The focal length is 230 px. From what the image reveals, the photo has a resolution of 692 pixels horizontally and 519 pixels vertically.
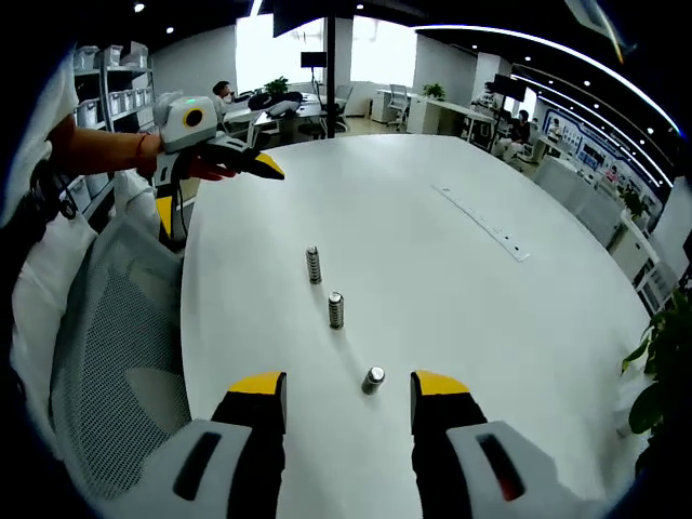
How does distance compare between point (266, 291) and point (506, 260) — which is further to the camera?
point (506, 260)

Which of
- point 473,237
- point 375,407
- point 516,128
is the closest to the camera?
point 375,407

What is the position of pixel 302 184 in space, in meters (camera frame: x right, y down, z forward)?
(-0.112, -0.196, 0.502)

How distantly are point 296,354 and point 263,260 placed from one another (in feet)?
0.538

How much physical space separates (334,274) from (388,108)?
4692 mm

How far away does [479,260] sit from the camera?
1.159ft

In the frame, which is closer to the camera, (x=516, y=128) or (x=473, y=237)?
(x=473, y=237)

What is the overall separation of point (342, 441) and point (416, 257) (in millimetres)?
278

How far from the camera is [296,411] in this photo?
0.645 feet

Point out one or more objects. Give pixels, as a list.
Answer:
- mesh office chair (109, 325)

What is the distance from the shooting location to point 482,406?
19.4cm

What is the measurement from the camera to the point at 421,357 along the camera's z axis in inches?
9.52

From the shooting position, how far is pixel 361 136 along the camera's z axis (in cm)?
80.3

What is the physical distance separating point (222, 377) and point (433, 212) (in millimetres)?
462

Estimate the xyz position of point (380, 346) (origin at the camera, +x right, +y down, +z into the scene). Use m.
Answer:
(0.035, 0.091, 0.252)

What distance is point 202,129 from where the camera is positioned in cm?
20.7

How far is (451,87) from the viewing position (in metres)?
3.944

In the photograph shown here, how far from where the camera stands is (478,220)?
43.6 centimetres
